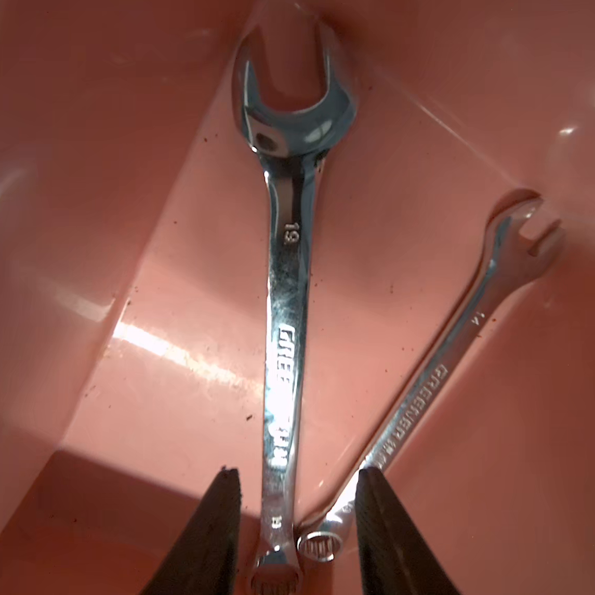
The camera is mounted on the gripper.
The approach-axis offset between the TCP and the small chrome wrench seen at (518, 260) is 6 centimeters.
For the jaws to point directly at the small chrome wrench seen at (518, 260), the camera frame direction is up.
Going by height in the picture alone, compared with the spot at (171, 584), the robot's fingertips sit higher.
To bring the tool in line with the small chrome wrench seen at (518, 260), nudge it right.
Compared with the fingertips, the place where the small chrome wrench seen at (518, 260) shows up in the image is higher.
